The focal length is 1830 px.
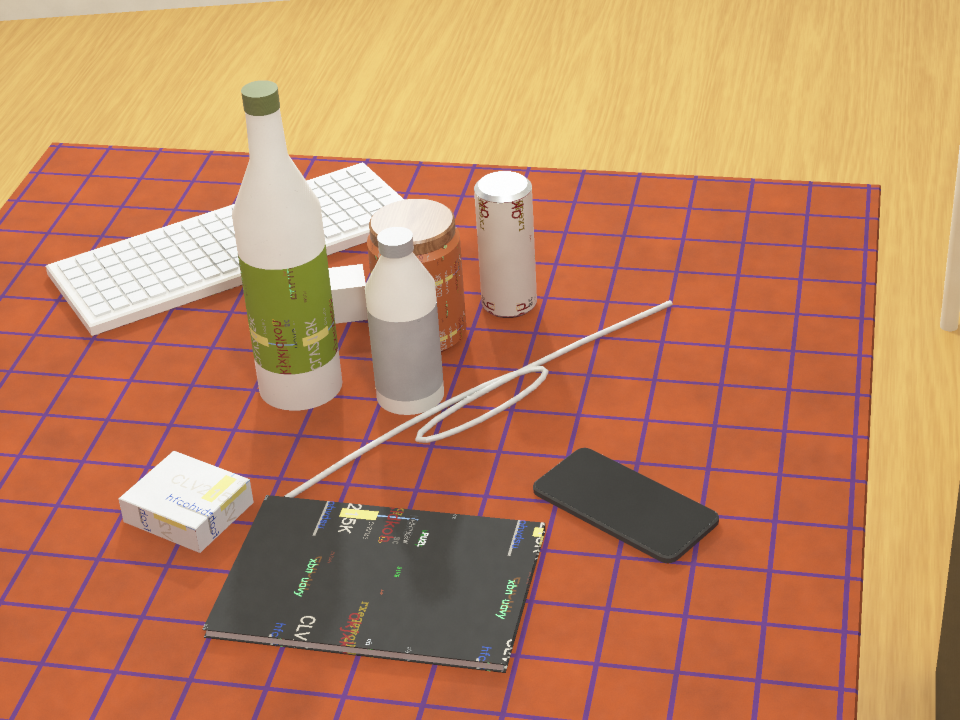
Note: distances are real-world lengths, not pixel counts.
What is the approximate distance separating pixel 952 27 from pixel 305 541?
2.654 meters

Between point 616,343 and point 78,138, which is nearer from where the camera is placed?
point 616,343

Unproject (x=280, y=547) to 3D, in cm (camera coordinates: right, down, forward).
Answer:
(-16.1, 15.1, 147.7)

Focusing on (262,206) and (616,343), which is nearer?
(262,206)

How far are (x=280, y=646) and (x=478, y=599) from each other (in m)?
0.155

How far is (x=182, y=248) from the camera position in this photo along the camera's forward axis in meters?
1.842

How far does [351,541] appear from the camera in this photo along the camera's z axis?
1.478m

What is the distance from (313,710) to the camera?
1342 millimetres

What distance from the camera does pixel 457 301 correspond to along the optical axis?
167.9 centimetres

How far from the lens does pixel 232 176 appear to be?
1989 millimetres

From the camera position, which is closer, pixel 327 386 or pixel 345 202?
pixel 327 386

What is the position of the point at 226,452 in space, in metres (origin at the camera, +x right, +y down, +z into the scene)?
(-0.221, 0.080, 1.596)

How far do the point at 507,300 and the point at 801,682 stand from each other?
52.6 cm

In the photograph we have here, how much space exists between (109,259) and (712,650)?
2.564 ft

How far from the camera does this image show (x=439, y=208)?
166.6cm

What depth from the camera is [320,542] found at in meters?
1.479

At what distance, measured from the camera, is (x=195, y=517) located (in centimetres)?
148.6

